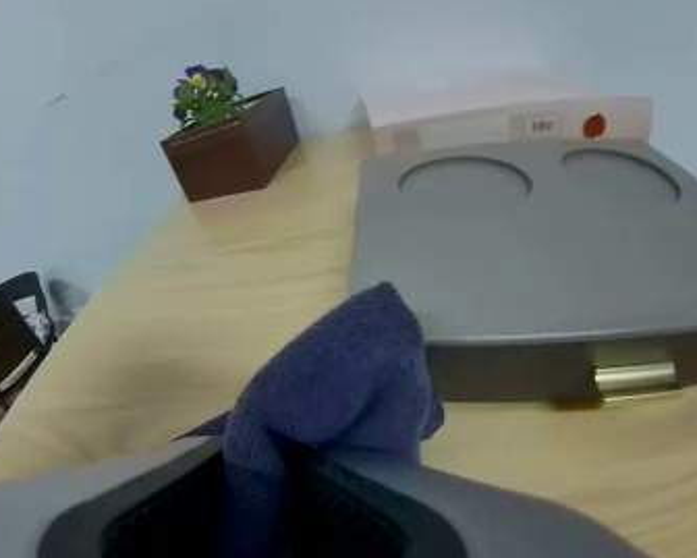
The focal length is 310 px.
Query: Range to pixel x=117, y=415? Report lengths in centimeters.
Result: Looks like 14.7 cm.
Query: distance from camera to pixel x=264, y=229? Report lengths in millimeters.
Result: Close to 295 mm.
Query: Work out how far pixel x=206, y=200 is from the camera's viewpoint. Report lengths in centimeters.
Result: Estimated at 39.4 cm.
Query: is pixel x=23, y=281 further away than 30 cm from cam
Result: yes
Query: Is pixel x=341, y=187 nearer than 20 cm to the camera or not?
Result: no
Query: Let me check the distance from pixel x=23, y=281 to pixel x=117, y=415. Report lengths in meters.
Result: Around 0.917 m, point to point.
